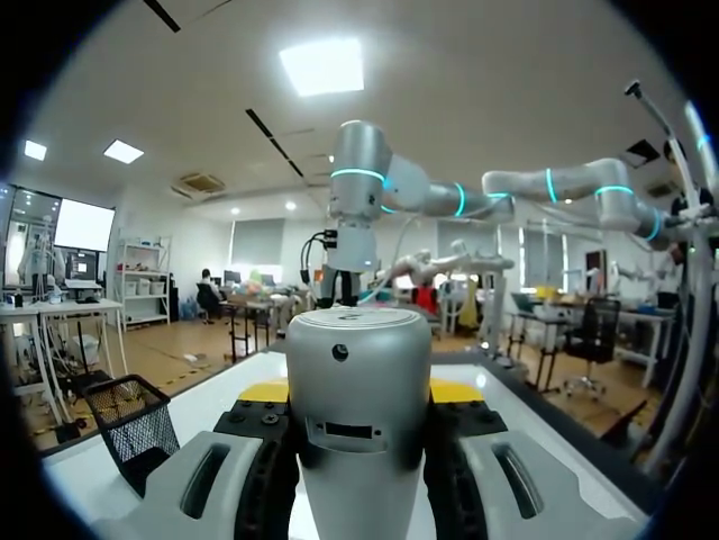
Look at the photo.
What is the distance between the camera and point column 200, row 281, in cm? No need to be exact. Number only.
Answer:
446
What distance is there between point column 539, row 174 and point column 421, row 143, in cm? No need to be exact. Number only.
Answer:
240
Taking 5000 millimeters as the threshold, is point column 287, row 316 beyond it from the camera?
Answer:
no
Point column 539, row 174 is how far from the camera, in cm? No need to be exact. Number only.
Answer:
50
